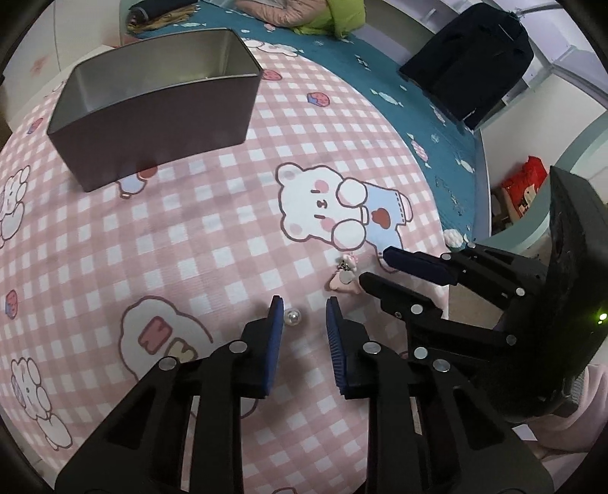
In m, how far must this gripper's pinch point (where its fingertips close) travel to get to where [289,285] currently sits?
0.023

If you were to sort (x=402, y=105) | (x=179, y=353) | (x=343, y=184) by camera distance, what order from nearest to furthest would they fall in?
(x=179, y=353) < (x=343, y=184) < (x=402, y=105)

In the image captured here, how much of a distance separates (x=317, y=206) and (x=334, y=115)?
12.0 centimetres

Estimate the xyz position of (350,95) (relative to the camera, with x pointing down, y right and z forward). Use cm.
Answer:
(-19.1, 5.9, 25.1)

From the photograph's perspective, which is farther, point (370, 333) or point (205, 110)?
point (370, 333)

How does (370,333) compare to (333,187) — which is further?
(333,187)

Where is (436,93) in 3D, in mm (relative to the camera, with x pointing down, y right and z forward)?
(-868, 758, 971)

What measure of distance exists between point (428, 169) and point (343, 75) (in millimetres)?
520

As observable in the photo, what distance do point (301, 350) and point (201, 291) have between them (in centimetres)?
7.3

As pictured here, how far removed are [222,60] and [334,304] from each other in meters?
0.223

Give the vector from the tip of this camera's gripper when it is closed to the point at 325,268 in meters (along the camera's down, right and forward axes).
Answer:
(-0.018, 0.015, 0.032)

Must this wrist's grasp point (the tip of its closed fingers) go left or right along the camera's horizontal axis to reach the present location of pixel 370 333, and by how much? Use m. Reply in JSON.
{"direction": "right", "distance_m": 0.049}

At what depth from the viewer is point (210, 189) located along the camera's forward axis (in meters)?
0.151

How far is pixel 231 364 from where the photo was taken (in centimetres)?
6.4

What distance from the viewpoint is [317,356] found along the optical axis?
14.1 cm

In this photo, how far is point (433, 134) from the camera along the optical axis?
864mm

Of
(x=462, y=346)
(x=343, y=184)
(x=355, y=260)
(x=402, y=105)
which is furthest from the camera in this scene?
(x=402, y=105)

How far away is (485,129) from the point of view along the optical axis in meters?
1.052

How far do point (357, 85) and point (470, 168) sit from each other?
66.7 centimetres

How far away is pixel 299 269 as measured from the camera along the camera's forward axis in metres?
0.156

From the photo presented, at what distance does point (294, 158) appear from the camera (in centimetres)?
18.4

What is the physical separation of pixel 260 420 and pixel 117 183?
18.9 cm

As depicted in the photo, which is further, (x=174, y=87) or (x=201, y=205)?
(x=201, y=205)

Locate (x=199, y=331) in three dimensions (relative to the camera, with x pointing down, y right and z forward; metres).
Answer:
(0.051, -0.062, 0.121)

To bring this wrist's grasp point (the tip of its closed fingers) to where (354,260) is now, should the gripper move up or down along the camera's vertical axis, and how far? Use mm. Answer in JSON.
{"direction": "up", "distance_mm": 23}

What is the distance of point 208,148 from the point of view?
156mm

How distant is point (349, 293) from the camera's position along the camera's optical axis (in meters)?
0.164
